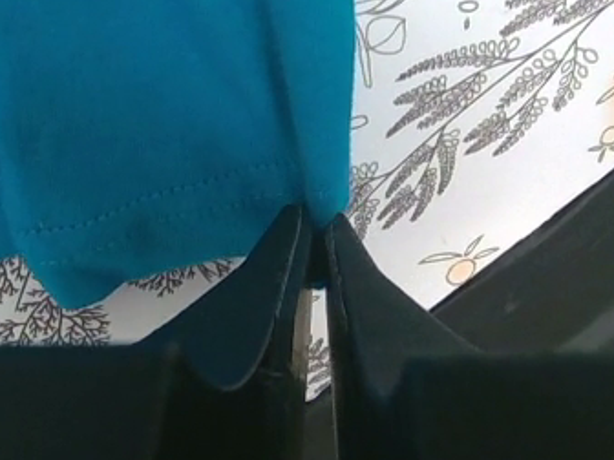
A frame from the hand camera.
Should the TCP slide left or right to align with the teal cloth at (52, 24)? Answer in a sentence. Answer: With respect to the fingers, the teal cloth at (52, 24) is located on the left.
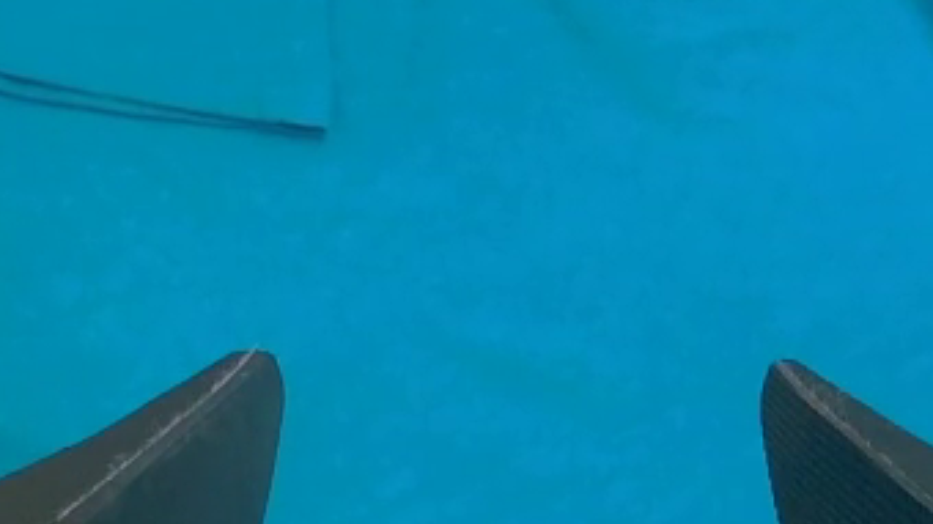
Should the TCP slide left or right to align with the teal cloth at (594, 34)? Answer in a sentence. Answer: With respect to the fingers, the teal cloth at (594, 34) is located on the right.
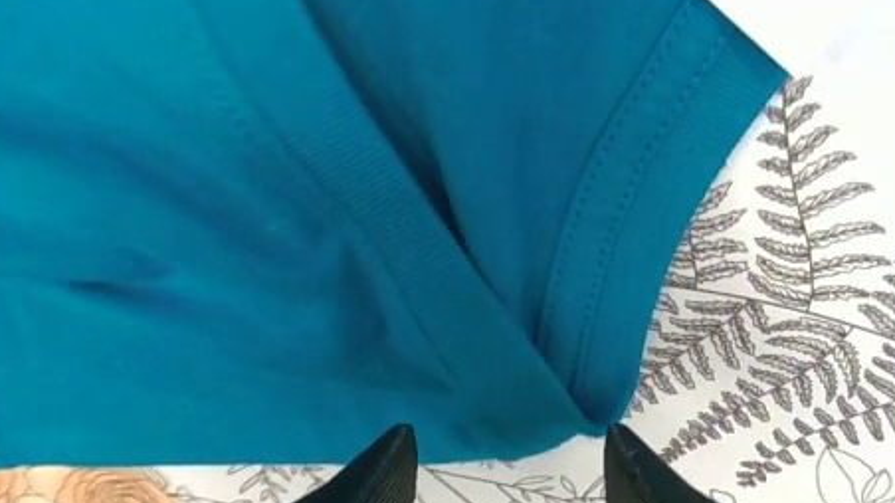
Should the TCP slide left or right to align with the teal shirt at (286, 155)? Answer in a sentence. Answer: With respect to the fingers, the teal shirt at (286, 155) is located on the left.
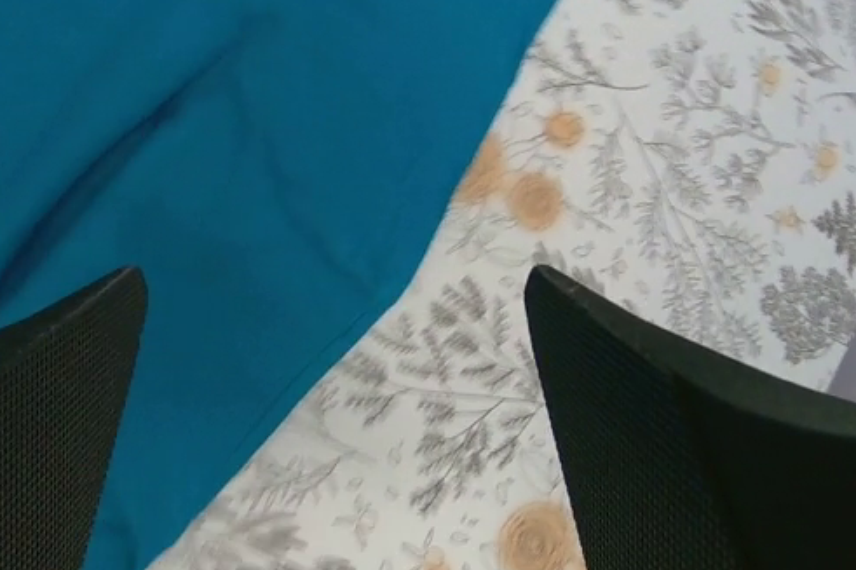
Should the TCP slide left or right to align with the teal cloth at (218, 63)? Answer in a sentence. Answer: With respect to the fingers, the teal cloth at (218, 63) is located on the left.
